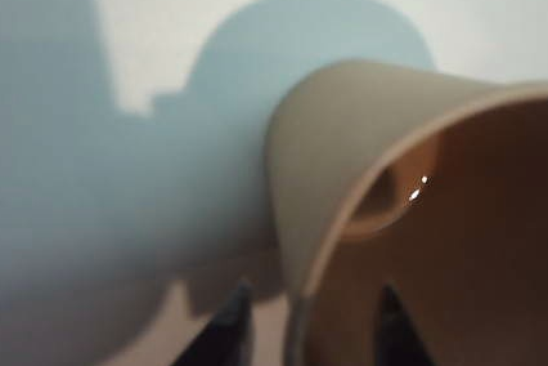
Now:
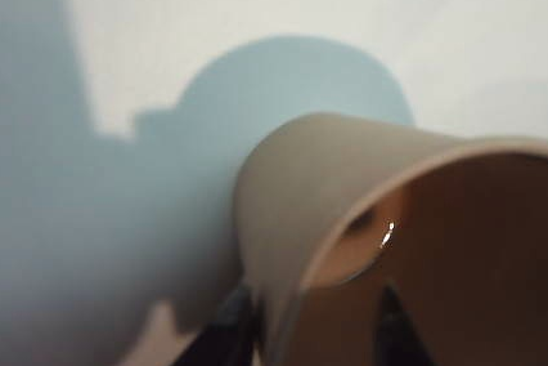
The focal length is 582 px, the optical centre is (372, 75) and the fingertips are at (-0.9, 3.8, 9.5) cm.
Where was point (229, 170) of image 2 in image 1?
[259, 120]
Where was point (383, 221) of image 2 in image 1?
[416, 172]
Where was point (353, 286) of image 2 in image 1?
[383, 239]
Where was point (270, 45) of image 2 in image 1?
out of view
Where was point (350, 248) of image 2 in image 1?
[381, 198]
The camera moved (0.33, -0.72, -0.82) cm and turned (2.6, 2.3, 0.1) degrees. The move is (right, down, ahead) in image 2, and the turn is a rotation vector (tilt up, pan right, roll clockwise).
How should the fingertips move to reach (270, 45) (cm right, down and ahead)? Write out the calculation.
In image 1: out of view, so can't triangulate
Depth by eye ≈ 17.3 cm
Right of the camera = (x − centre x) × depth / focal length = (270 − 372) × 17.3 / 582 = -3.0 cm
Down from the camera = (y − centre y) × depth / focal length = (45 − 75) × 17.3 / 582 = -0.9 cm
From the fingertips = (right, down, depth) − fingertips = (-3.0, -0.9, 17.3) − (-0.9, 3.8, 9.5) = (-2.1, -4.7, 7.8) cm
Would the fingertips close on that exact spot? no
